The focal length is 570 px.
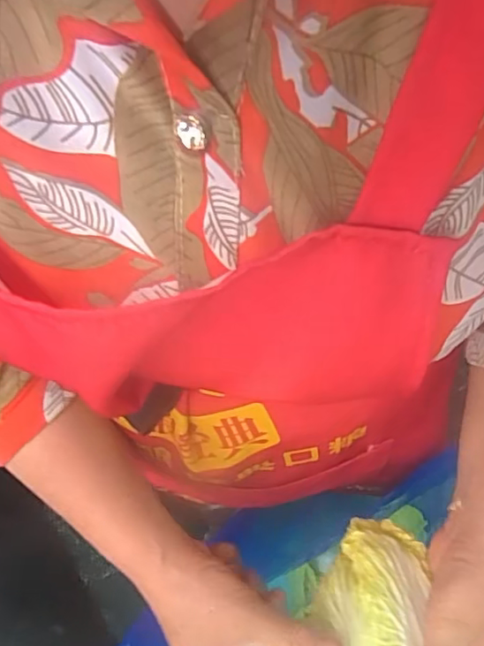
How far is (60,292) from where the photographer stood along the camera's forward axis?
22.8 cm

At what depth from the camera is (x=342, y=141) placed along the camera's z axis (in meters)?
0.189

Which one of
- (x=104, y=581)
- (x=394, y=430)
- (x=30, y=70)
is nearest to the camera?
(x=30, y=70)

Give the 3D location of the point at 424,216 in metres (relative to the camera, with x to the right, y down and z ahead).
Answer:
(0.061, -0.035, 0.191)

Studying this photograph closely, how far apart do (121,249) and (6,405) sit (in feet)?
0.497

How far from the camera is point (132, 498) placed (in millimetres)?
325

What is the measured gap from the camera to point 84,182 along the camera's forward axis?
0.653 ft

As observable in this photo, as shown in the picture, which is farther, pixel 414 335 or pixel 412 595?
pixel 412 595

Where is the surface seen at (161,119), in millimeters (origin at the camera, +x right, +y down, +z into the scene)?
(-25, -63, 190)

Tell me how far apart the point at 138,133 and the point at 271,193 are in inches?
1.83

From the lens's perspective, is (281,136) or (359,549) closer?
(281,136)

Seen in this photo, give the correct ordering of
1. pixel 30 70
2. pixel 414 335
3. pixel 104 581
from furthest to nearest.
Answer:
pixel 104 581, pixel 414 335, pixel 30 70

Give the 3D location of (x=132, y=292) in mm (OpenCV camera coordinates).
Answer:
(-42, -11, 225)

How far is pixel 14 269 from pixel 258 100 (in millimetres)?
110

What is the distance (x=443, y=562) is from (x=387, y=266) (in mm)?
217

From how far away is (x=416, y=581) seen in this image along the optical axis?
34.0 centimetres

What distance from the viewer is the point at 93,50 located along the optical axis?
177 millimetres

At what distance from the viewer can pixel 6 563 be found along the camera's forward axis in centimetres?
64.1

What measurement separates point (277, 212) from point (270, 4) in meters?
0.060

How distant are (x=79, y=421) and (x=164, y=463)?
0.253ft

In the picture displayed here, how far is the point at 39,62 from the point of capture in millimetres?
180

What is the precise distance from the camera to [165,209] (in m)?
0.204

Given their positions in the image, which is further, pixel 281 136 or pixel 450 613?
pixel 450 613
